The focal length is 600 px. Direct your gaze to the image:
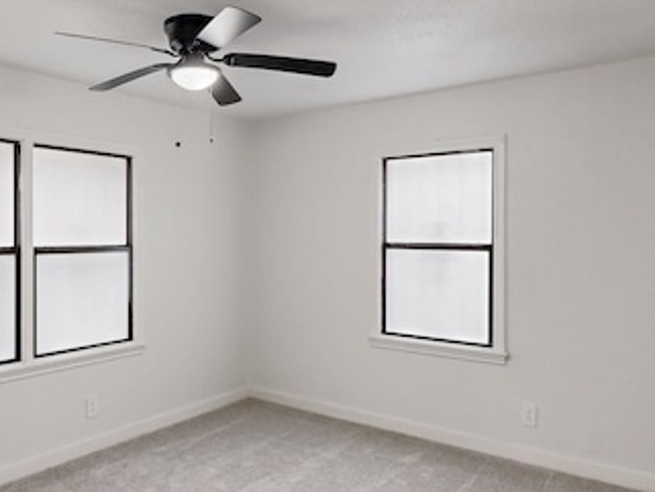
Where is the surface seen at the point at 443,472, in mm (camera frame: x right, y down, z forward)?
(697, 1424, 4024)

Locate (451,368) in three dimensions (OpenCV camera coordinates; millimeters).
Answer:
(848, 870, 4550)

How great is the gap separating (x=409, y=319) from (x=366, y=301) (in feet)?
1.17

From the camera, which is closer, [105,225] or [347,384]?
[105,225]

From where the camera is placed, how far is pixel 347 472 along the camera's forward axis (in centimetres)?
393

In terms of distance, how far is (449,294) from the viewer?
15.2 feet

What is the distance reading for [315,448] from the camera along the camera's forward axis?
4337mm

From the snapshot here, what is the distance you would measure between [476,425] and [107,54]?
3.46 metres

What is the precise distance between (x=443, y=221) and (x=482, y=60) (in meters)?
1.26

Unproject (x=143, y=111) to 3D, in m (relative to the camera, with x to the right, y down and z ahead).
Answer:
(-1.41, -1.03, 4.42)

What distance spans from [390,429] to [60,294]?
8.73 feet

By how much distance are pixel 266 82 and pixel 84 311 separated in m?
2.03

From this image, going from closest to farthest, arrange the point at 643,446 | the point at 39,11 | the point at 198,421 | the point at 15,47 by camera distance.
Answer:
the point at 39,11, the point at 15,47, the point at 643,446, the point at 198,421

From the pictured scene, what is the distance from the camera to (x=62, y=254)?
3883 millimetres

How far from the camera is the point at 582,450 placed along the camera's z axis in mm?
4112

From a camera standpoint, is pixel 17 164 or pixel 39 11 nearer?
pixel 39 11

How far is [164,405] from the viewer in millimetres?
4655

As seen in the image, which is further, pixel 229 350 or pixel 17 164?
pixel 229 350

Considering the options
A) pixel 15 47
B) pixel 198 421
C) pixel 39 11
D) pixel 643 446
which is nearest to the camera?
pixel 39 11

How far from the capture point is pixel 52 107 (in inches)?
146

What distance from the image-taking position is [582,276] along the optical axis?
4.08 metres

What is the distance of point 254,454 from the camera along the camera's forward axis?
4159 millimetres

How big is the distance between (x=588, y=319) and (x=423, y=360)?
1.14 metres
